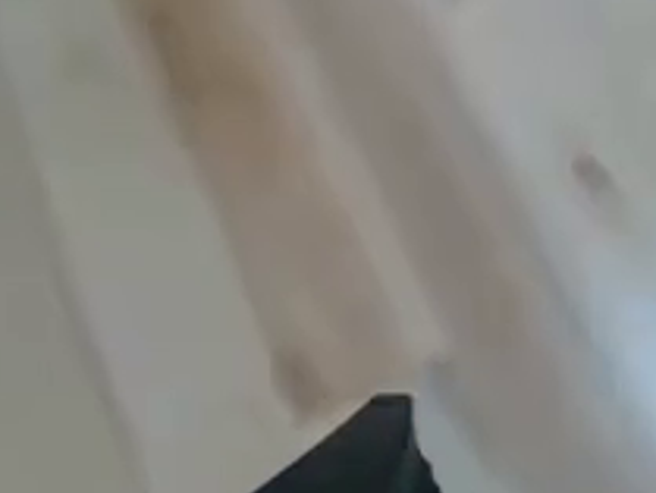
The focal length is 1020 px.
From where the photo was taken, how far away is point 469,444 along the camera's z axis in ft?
0.85

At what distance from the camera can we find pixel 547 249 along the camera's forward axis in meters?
0.27

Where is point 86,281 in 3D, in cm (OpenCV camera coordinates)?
(-6.7, 1.0, 30.4)

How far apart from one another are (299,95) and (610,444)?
0.450 ft

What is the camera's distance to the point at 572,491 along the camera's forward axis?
0.25m

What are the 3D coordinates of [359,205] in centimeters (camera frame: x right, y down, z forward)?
(1.0, -1.1, 29.3)

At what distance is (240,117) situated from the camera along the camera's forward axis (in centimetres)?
31.3

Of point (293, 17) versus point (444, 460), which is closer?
point (444, 460)

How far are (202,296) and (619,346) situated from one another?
0.12 metres

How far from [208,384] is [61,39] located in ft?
0.42

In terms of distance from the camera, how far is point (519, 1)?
0.30 meters

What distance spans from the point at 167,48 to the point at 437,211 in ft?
0.34

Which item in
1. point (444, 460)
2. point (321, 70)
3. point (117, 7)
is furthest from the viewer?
point (117, 7)

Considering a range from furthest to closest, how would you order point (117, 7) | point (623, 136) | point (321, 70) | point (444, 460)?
1. point (117, 7)
2. point (321, 70)
3. point (623, 136)
4. point (444, 460)

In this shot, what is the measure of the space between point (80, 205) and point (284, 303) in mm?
71

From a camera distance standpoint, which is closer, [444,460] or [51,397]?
[444,460]

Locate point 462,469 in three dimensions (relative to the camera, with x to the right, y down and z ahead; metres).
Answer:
(0.035, 0.057, 0.258)

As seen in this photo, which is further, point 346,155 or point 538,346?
point 346,155

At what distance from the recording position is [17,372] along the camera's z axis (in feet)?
0.98

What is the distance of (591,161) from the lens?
0.28 metres

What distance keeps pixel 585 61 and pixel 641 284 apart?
71 mm

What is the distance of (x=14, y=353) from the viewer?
0.988 ft

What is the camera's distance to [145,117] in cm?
32.1
